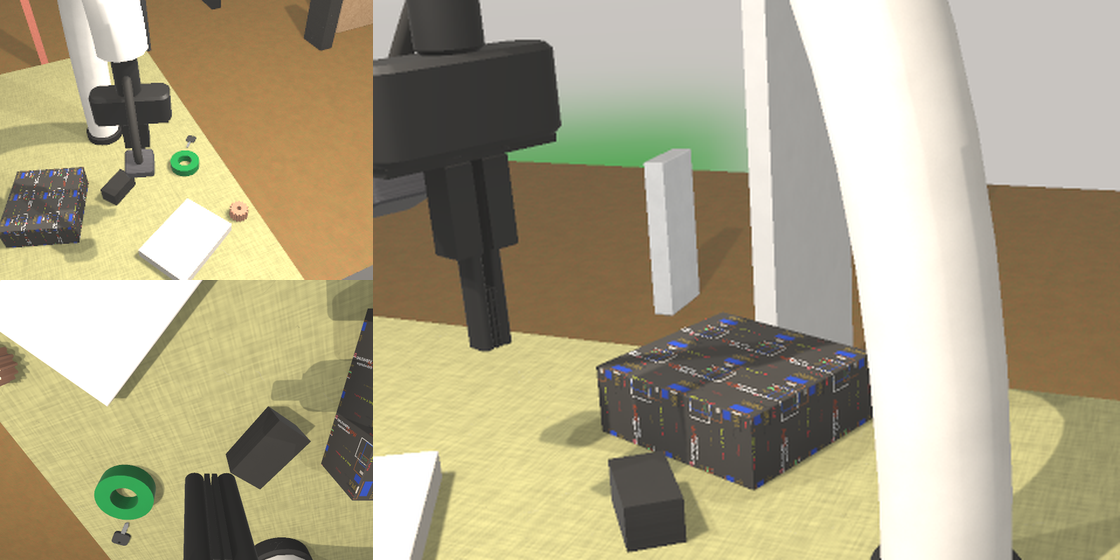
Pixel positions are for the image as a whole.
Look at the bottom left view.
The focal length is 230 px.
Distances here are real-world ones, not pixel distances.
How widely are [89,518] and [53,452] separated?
0.343ft

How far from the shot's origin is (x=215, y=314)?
0.634 feet

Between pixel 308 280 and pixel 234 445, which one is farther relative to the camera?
pixel 234 445

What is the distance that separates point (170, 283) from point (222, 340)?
6.4 centimetres

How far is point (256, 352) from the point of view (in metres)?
0.207

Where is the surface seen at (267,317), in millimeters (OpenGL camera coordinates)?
(68, 87, -194)

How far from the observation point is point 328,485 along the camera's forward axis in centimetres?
27.4

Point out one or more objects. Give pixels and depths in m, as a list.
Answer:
- key (121,536): 0.311 m
- box (91,323): 0.176 m
- block (265,448): 0.213 m

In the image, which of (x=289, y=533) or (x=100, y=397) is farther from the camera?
(x=289, y=533)

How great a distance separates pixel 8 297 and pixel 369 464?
31.1 cm

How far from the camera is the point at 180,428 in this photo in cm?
24.1

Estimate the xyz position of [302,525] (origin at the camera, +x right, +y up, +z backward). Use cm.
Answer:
(15.3, -13.9, -30.4)

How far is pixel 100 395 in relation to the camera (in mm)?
202

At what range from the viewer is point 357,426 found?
0.662 ft

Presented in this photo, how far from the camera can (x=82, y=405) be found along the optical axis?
0.231 metres

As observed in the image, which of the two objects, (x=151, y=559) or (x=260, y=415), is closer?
(x=260, y=415)

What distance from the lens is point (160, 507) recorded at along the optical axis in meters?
0.292

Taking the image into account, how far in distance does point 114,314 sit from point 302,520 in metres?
0.320
